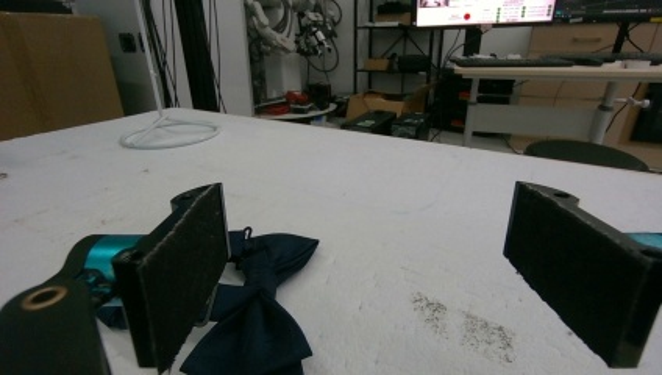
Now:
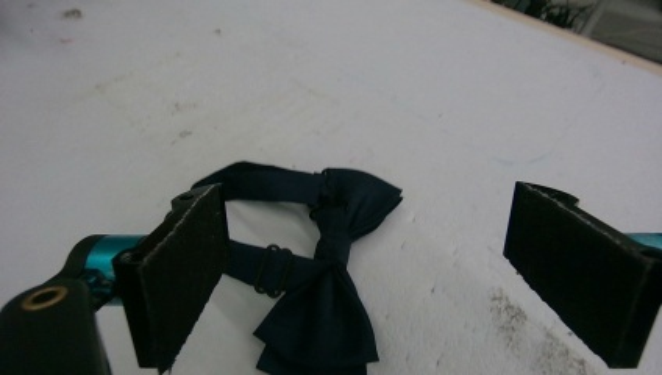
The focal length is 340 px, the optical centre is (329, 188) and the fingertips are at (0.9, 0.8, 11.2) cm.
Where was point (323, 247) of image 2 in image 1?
[250, 281]
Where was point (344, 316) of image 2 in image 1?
[274, 330]
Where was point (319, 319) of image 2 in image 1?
[249, 337]
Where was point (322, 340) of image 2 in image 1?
[253, 353]
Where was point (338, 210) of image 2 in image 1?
[260, 254]
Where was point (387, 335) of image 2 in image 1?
[324, 350]
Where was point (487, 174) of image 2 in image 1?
[390, 222]
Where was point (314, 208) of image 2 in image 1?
[239, 260]
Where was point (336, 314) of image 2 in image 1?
[266, 331]
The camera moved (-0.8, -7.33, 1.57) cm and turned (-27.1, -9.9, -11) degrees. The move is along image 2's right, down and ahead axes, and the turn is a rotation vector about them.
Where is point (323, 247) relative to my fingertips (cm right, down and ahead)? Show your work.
Same point in image 1: (250, 281)
Lens distortion: small
With the camera's turn undone = (250, 281) rotated by (27.1, 9.9, 11) degrees = (311, 107)
Shift in y = 107 - 247 = -140 px
Pixels from centre = 107 - 188 = -81 px
Depth = (focal length × move down - pixels from centre × move ahead) / shift = (340 × (-7.33) - (-81) × 1.57) / (-140) = (-2492.2 - (-127.17)) / (-140) = -2365.03 / (-140) = 16.9 cm
Right of the camera = (x - centre x) × depth / focal length = (323 - 329) × 16.9 / 340 = -0.3 cm
Down from the camera = (y - centre y) × depth / focal length = (247 - 188) × 16.9 / 340 = 2.9 cm
Offset = (right, down, depth) - fingertips = (-0.3, 2.9, 16.9) - (0.9, 0.8, 11.2) = (-1.2, 2.1, 5.7) cm
Between the fingers? no
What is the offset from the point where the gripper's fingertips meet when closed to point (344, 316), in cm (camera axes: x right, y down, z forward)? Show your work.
Same point in image 1: (274, 330)
Lens distortion: small
With the camera's turn undone = (274, 330) rotated by (27.1, 9.9, 11) degrees = (327, 155)
Shift in y = 155 - 316 = -161 px
Pixels from centre = 155 - 188 = -33 px
Depth = (focal length × move down - pixels from centre × move ahead) / shift = (340 × (-7.33) - (-33) × 1.57) / (-161) = (-2492.2 - (-51.81)) / (-161) = -2440.39 / (-161) = 15.2 cm
Right of the camera = (x - centre x) × depth / focal length = (344 - 329) × 15.2 / 340 = 0.7 cm
Down from the camera = (y - centre y) × depth / focal length = (316 - 188) × 15.2 / 340 = 5.7 cm
Offset = (right, down, depth) - fingertips = (0.7, 5.7, 15.2) - (0.9, 0.8, 11.2) = (-0.2, 4.9, 4.0) cm
Between the fingers? no
